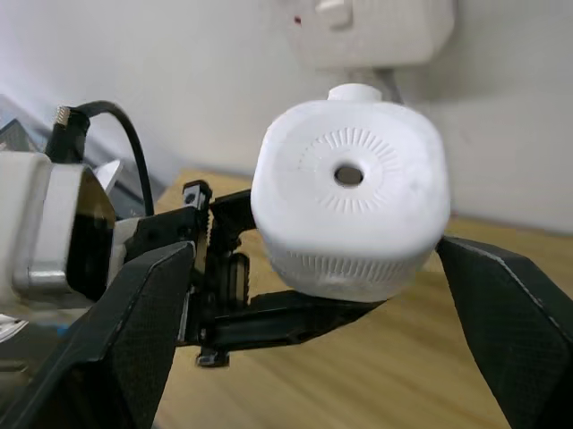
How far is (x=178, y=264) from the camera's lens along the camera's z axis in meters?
0.09

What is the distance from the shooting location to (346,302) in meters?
0.12

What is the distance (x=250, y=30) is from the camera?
0.26m

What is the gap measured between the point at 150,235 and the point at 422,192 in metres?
0.11

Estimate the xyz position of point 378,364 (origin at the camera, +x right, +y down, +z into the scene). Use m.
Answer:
(0.064, 0.104, 0.245)

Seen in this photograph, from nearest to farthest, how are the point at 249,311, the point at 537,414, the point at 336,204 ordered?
the point at 537,414, the point at 336,204, the point at 249,311

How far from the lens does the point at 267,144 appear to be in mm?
99

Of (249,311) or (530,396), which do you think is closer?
(530,396)

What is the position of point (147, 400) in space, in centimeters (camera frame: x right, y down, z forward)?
(-2.8, 3.7, 6.9)

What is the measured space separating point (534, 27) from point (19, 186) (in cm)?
20.8

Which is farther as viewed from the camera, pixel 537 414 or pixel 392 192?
pixel 392 192

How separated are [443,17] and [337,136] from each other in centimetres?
10.5

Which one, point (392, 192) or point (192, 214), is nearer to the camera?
point (392, 192)

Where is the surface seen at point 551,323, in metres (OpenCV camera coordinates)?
(0.046, 0.019, 0.060)

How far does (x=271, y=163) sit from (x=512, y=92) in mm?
162

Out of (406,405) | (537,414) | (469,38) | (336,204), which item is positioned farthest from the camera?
(406,405)

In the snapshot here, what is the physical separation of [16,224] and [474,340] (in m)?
0.12

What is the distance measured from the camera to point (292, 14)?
0.634 feet

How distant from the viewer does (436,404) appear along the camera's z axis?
0.21 meters

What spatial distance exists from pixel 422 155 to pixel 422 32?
104 mm

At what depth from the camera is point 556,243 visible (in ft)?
0.76

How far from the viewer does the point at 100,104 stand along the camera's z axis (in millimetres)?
159

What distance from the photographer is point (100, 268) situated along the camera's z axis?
126mm
